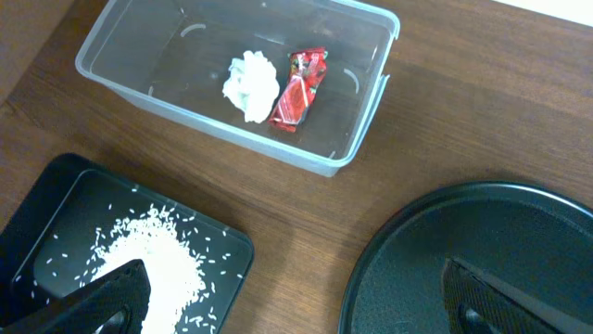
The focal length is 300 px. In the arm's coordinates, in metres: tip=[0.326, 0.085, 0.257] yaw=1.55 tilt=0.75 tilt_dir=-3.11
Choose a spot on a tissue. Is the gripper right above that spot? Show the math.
Tissue: at (252, 87)
Where the gripper would land: (304, 264)
Error right in the picture ≈ -0.064 m
Error up in the picture ≈ 0.209 m
Picture right, in the arm's axes = (cos(yaw), sin(yaw)) = (cos(1.55), sin(1.55)) = (0.021, 1.000)
Picture up, in the arm's axes = (-sin(yaw), cos(yaw)) = (-1.000, 0.021)
Move = error right × picture right + error up × picture up = -0.064 × (0.021, 1.000) + 0.209 × (-1.000, 0.021) = (-0.210, -0.060) m
New position = tip + move = (0.326, 0.085) + (-0.210, -0.060) = (0.116, 0.025) m
Distance to move = √((-0.210)² + (-0.060)²) = 0.218 m
Lined up (within 0.02 m)? 0.218 ≥ 0.02, so no
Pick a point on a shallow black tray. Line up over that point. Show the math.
Shallow black tray: at (77, 199)
Where the gripper would land: (304, 264)
Error right in the picture ≈ -0.288 m
Error up in the picture ≈ 0.073 m
Picture right, in the arm's axes = (cos(yaw), sin(yaw)) = (cos(1.55), sin(1.55)) = (0.021, 1.000)
Picture up, in the arm's axes = (-sin(yaw), cos(yaw)) = (-1.000, 0.021)
Move = error right × picture right + error up × picture up = -0.288 × (0.021, 1.000) + 0.073 × (-1.000, 0.021) = (-0.079, -0.286) m
New position = tip + move = (0.326, 0.085) + (-0.079, -0.286) = (0.247, -0.201) m
Distance to move = √((-0.079)² + (-0.286)²) = 0.297 m
Lined up before the move (within 0.02 m)? 0.297 ≥ 0.02, so no
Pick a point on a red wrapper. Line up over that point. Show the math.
Red wrapper: at (308, 59)
Where the gripper would land: (304, 264)
Error right in the picture ≈ 0.004 m
Error up in the picture ≈ 0.256 m
Picture right, in the arm's axes = (cos(yaw), sin(yaw)) = (cos(1.55), sin(1.55)) = (0.021, 1.000)
Picture up, in the arm's axes = (-sin(yaw), cos(yaw)) = (-1.000, 0.021)
Move = error right × picture right + error up × picture up = 0.004 × (0.021, 1.000) + 0.256 × (-1.000, 0.021) = (-0.256, 0.009) m
New position = tip + move = (0.326, 0.085) + (-0.256, 0.009) = (0.070, 0.094) m
Distance to move = √((-0.256)² + 0.009²) = 0.256 m
Lined up before the move (within 0.02 m)? 0.256 ≥ 0.02, so no
